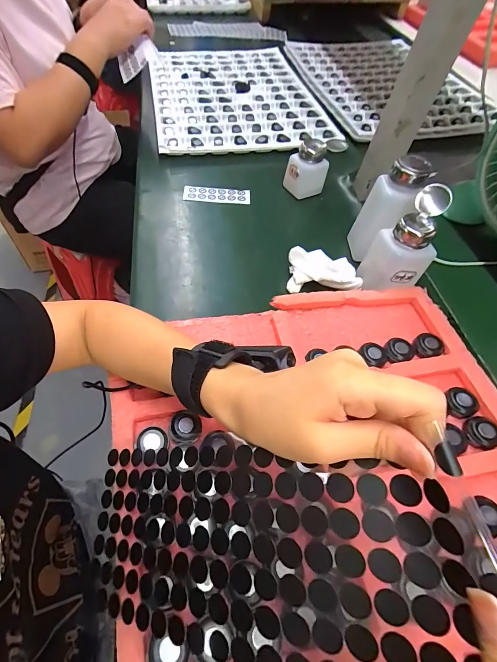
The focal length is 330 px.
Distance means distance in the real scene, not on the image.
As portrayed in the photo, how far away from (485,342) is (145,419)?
45.7cm

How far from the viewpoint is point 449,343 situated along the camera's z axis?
397 millimetres

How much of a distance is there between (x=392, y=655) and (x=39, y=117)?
75.0 cm

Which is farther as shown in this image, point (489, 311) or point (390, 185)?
point (489, 311)

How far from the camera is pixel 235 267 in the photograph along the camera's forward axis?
1.483 feet

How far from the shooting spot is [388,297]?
426mm

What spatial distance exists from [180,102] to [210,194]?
0.327 m

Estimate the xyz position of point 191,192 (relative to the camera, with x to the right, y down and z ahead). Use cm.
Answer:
(-10.0, -23.5, 54.4)

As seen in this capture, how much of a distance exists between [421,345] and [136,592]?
1.164 ft

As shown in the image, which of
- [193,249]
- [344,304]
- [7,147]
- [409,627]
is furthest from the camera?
[7,147]

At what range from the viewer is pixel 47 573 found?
10.46 inches

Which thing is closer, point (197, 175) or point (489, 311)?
point (489, 311)

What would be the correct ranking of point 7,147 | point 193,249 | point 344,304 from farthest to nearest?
1. point 7,147
2. point 193,249
3. point 344,304

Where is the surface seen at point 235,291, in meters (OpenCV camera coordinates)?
(-0.021, -0.053, 0.433)

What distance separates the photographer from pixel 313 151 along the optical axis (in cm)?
51.6

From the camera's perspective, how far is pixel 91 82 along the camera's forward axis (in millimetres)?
570

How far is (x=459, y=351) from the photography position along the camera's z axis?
0.391 meters

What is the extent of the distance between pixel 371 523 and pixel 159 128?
28.52 inches

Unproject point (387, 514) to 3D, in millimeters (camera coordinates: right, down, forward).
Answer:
(63, 86, 167)

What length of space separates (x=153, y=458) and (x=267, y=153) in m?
0.592

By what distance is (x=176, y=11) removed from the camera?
3.612 ft

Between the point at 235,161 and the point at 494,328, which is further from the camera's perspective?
the point at 235,161

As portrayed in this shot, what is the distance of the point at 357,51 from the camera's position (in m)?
0.932
